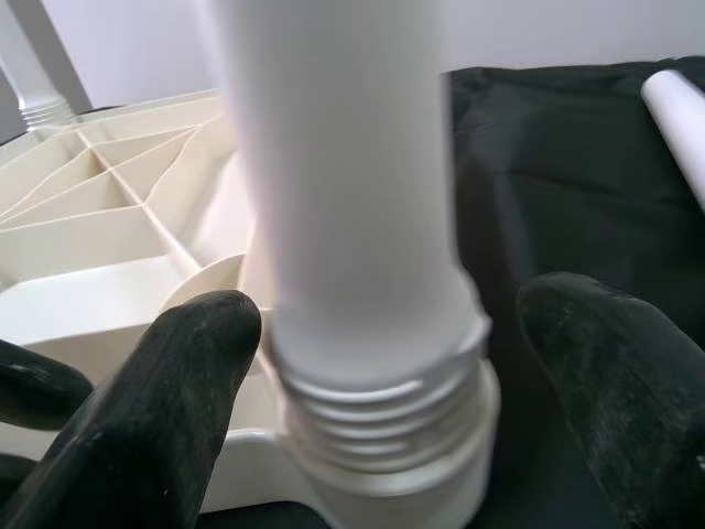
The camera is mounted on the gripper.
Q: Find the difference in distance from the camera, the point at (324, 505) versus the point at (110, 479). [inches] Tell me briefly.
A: Close to 2.3 inches.
